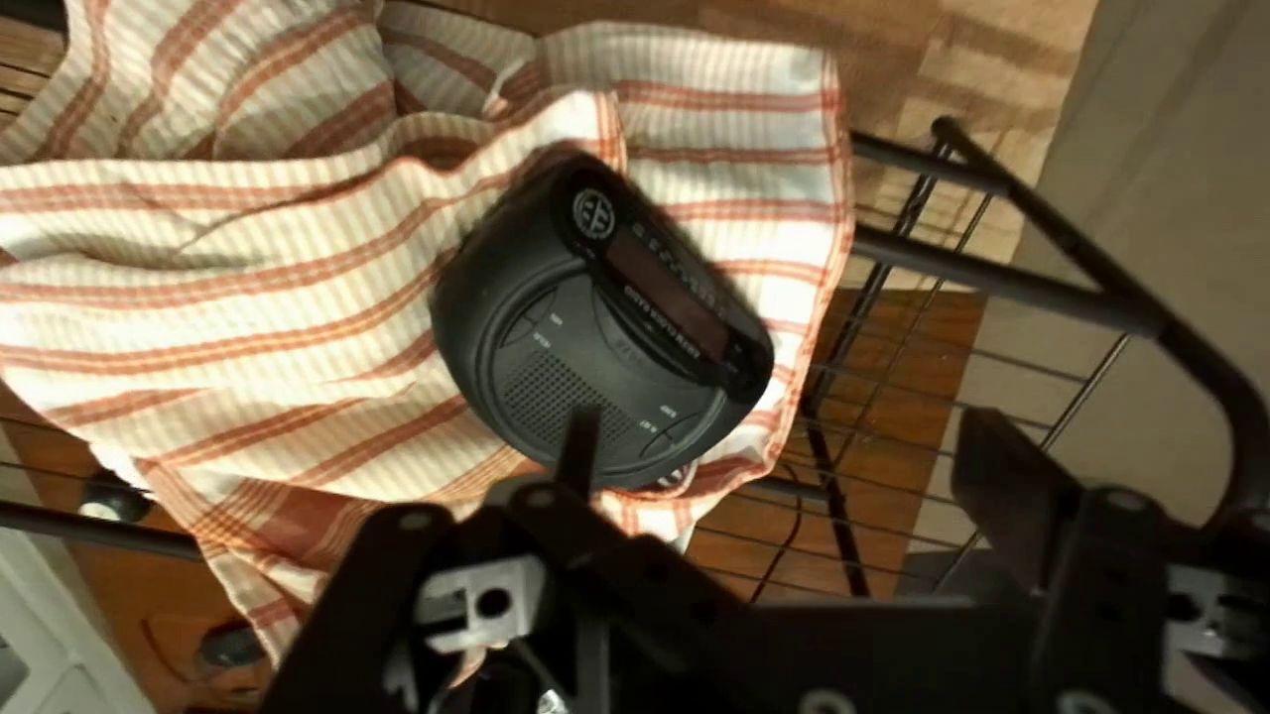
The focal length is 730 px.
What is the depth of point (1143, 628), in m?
0.083
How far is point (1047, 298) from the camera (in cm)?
33.1
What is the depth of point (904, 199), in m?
0.633
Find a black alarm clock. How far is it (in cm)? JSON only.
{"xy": [605, 327], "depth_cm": 28.0}
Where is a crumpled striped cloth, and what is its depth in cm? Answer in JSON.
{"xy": [248, 327], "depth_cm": 26.3}
